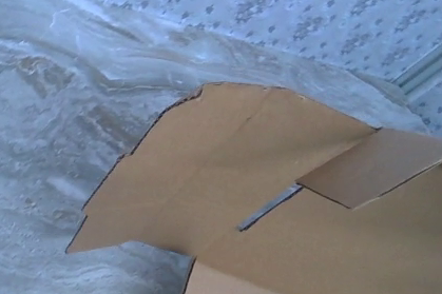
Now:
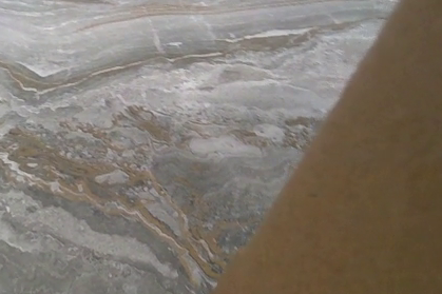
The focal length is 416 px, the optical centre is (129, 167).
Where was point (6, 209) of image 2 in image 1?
[97, 149]
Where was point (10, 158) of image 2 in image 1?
[96, 122]
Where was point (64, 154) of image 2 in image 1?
[124, 128]
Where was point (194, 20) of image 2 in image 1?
[189, 70]
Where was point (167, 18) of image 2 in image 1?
[174, 64]
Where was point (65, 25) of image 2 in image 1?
[119, 50]
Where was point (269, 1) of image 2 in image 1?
[228, 71]
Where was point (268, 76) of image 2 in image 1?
hidden
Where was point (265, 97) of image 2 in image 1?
hidden
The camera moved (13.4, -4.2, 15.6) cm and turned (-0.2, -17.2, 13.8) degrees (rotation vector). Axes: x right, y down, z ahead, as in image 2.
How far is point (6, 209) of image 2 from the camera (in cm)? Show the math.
In image 1: (97, 149)
Lens distortion: small
Without the rotation = (97, 149) rotated by (0.2, 17.2, -13.8) degrees = (219, 140)
Disparity in x = 219 - 6 = 213 px
Pixels from centre = 219 - 129 = 90 px
Depth = (focal length * move right - pixels from centre * move ahead) / disparity = (416 * 13.4 - 90 * 15.6) / 213 = (5574.4 - 1404) / 213 = 4170.4 / 213 = 19.6 cm
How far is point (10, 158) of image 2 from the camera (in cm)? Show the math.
In image 1: (96, 122)
Lens distortion: small
Without the rotation = (96, 122) rotated by (0.2, 17.2, -13.8) degrees = (211, 114)
Disparity in x = 211 - 10 = 201 px
Pixels from centre = 211 - 129 = 82 px
Depth = (focal length * move right - pixels from centre * move ahead) / disparity = (416 * 13.4 - 82 * 15.6) / 201 = (5574.4 - 1279.2) / 201 = 4295.2 / 201 = 21.4 cm
